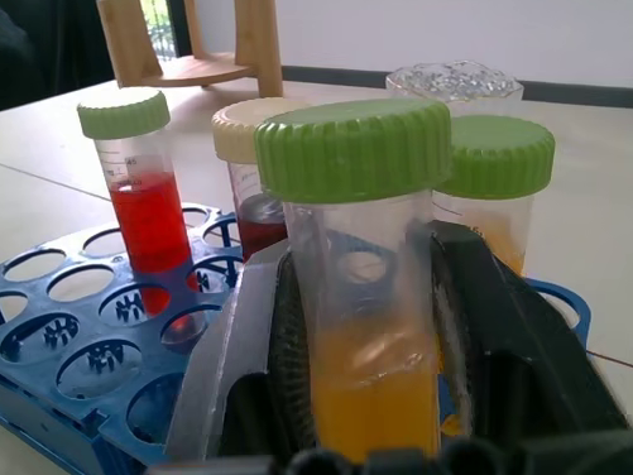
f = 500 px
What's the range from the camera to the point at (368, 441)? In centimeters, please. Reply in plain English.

Measured from the camera, the point at (368, 441) is 10.0 cm away.

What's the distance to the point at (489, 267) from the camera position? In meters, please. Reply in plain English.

The estimated depth of the point at (489, 267) from the camera is 0.079 m.

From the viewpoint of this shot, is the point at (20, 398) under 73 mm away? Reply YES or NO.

NO

